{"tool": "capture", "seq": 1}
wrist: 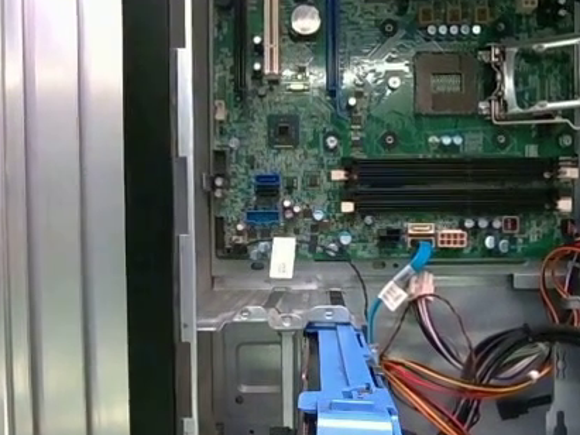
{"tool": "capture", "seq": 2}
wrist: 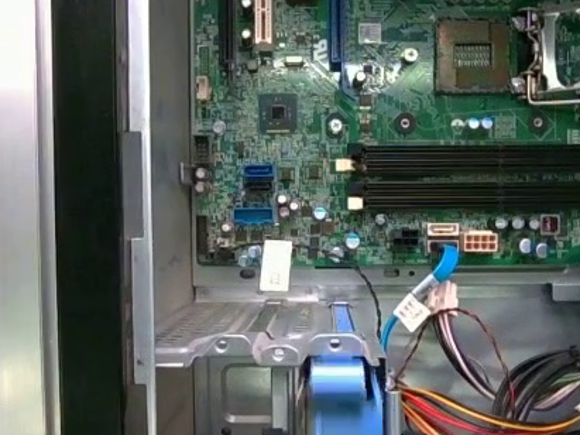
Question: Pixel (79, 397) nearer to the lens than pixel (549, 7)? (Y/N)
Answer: Y

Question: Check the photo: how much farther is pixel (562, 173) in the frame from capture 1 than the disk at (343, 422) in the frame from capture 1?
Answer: 23.0 centimeters

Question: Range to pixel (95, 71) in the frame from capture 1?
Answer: 40.8 centimeters

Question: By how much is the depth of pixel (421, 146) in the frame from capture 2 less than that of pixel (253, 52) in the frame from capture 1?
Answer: 6.7 centimeters

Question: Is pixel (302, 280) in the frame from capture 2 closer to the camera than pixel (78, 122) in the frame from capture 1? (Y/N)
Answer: Y

